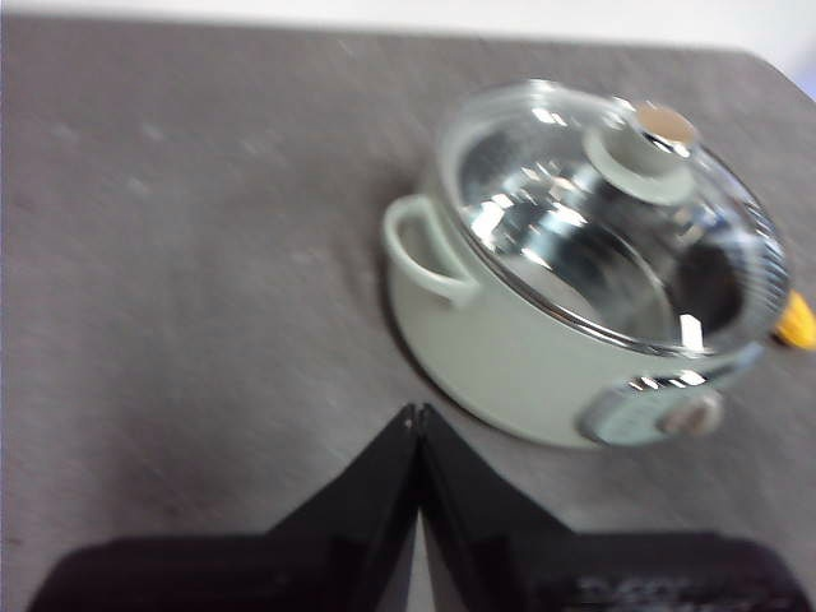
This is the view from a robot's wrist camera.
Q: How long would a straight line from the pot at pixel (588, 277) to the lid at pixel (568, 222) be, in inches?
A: 2 inches.
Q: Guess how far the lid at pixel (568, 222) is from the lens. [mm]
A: 465 millimetres.
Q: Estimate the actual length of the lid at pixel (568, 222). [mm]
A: 233 millimetres.
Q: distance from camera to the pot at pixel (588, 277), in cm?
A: 48 centimetres.
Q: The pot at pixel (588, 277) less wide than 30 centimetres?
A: Yes.
